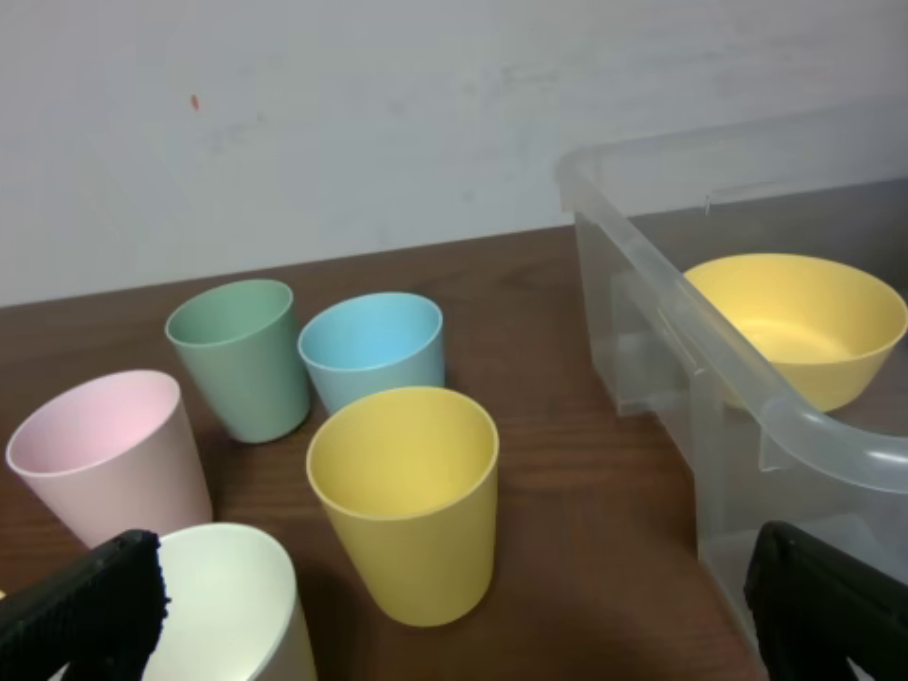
> State which way the yellow bowl @ [810, 309] must move sideways for it to be horizontally centred in the photo.
Left.
> On screen, is the yellow cup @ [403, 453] positioned down or up compared with the yellow bowl @ [810, 309]?
Down.
> Taking the container @ [903, 473] as reference, does the yellow cup lie to the right or left of it in the picture?
Left.
> With the container @ [903, 473] as the destination, does the yellow cup travel closer to the camera or farther from the camera?
Closer.
> Measured from the camera, is the container @ [903, 473] farther or closer than the yellow bowl @ [810, 309]?
Closer.
